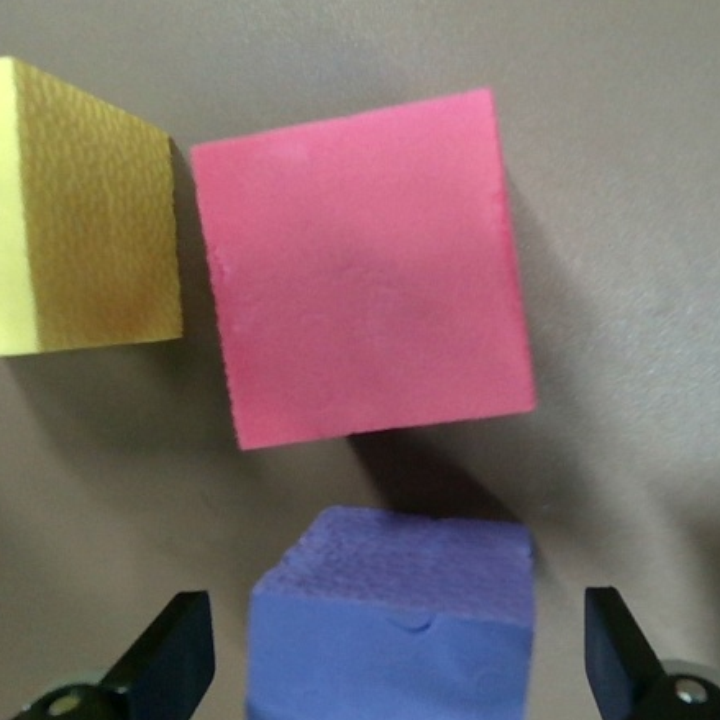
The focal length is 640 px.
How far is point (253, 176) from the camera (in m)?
0.119
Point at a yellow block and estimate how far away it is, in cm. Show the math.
Position in the image: (46, 217)
Opposite edges: (47, 76), (47, 350)
Span in pixels = 350 − 76 = 274 px
Real span ≈ 5.8 cm
Distance = focal length × real span ÷ span in pixels = 640 × 5.8 ÷ 274 = 13.5 cm
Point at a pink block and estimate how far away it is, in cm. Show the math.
Position in the image: (363, 266)
Opposite edges: (341, 119), (386, 427)
Span in pixels = √((386 − 341)² + (427 − 119)²) = 311 px
Real span ≈ 5.8 cm
Distance = focal length × real span ÷ span in pixels = 640 × 5.8 ÷ 311 = 11.9 cm
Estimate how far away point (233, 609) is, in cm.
19.1
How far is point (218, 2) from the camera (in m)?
0.174
